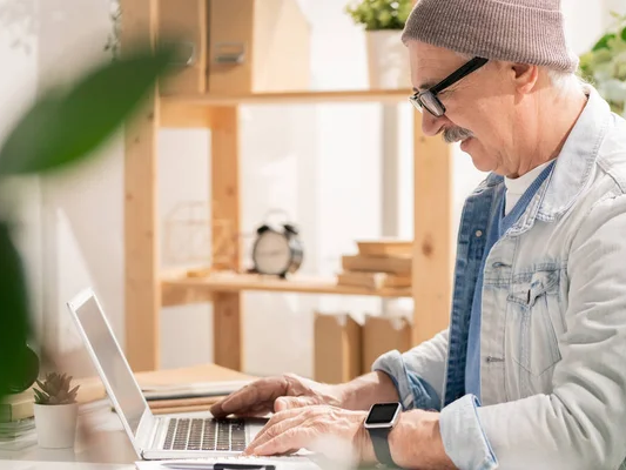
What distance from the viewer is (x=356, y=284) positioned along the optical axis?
2998 mm

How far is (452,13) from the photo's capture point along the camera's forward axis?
1285 mm

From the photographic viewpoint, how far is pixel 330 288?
3.01 m

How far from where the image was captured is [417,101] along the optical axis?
1.44m

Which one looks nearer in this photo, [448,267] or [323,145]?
[448,267]

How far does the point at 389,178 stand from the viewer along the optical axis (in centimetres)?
387

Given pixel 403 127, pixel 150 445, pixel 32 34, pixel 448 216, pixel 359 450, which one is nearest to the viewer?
pixel 32 34

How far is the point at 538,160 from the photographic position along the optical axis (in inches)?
54.6

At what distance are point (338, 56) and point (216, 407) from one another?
245 centimetres

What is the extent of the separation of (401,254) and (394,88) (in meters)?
0.50

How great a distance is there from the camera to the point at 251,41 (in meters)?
3.02

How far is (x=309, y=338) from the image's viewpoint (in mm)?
3952

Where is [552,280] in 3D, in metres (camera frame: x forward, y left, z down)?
(1.25, -0.30, 0.06)

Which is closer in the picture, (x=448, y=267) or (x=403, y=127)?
(x=448, y=267)

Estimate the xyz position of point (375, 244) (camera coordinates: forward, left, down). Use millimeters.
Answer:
(2988, -189, 30)

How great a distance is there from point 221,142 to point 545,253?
235 cm

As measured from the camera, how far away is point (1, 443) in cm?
40

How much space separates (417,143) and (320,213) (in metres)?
1.15

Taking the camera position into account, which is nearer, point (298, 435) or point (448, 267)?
point (298, 435)

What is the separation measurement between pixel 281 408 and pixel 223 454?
140 mm

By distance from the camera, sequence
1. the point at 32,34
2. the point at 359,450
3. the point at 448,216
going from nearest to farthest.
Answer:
the point at 32,34 < the point at 359,450 < the point at 448,216

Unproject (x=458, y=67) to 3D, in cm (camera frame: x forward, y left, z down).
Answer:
(135, -20, -23)

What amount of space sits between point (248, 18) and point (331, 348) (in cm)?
105
